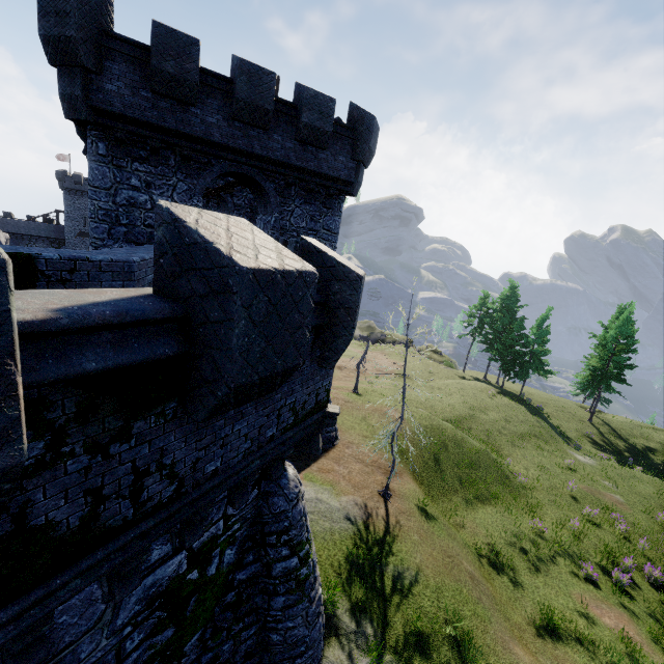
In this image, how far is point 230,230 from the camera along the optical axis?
12.9ft

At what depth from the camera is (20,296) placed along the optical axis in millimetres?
2943

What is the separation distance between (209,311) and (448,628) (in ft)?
39.0

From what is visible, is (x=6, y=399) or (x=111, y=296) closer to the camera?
(x=6, y=399)

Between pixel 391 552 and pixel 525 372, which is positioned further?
pixel 525 372

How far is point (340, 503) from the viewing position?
13188 millimetres

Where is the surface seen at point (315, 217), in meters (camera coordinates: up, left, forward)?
(5.24, 0.73, 15.17)

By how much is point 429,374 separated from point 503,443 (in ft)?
60.2

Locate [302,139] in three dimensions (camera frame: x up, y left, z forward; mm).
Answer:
(7622, 1171, 13148)

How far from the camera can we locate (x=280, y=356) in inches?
158

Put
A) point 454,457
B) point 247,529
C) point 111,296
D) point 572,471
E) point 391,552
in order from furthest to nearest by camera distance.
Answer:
point 572,471 → point 454,457 → point 391,552 → point 247,529 → point 111,296

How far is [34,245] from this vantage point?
66688 millimetres

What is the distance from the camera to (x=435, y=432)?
2094 centimetres

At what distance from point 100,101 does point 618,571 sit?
2615cm

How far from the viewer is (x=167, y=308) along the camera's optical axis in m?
3.44

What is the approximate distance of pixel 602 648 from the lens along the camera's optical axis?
35.1ft

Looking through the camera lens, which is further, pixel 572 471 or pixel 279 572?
pixel 572 471

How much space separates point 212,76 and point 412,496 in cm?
1833

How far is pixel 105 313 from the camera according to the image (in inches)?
115

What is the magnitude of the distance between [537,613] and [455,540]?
10.6 feet

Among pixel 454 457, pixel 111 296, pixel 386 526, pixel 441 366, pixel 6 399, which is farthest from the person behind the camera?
pixel 441 366

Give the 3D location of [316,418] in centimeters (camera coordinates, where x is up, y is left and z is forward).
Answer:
(-180, 31, 689)

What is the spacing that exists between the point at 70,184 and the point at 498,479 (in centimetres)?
8304
